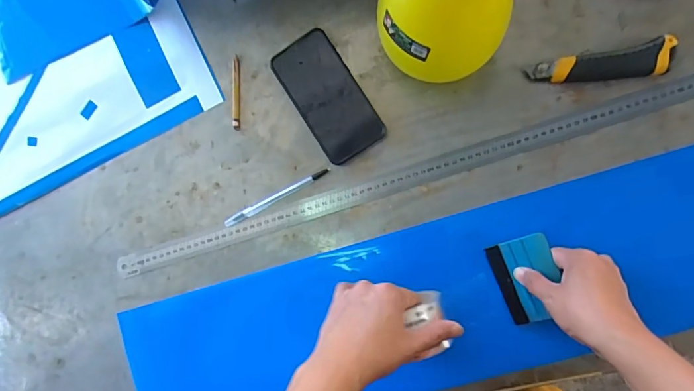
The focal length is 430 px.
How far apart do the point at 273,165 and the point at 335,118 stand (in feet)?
0.330

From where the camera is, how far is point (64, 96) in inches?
23.11

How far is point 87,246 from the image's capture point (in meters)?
0.588

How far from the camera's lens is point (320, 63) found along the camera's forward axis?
544 millimetres

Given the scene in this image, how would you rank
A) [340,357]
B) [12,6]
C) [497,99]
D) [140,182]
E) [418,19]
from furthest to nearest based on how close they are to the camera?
[12,6]
[140,182]
[497,99]
[418,19]
[340,357]

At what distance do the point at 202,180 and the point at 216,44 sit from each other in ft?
0.599

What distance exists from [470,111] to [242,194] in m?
0.308

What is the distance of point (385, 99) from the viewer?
0.541 m

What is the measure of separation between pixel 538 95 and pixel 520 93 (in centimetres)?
2.2

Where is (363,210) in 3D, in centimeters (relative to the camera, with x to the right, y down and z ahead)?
(2.1, 1.9, 54.6)

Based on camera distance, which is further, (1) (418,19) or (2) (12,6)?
(2) (12,6)

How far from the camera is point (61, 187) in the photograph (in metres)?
0.601

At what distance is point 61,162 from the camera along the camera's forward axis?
60.8cm

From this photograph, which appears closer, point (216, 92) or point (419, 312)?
point (419, 312)

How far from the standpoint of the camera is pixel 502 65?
0.531 m

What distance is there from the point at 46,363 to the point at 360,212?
1.566 ft

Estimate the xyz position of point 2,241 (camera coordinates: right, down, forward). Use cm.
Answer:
(-48.0, 6.4, 60.4)

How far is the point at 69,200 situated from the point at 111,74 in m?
0.182

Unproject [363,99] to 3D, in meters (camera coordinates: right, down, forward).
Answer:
(0.021, -0.119, 0.540)

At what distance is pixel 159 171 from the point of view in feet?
1.901

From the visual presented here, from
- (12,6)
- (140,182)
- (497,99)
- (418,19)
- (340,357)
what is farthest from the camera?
(12,6)

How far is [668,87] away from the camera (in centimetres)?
50.3

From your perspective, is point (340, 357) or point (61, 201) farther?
point (61, 201)
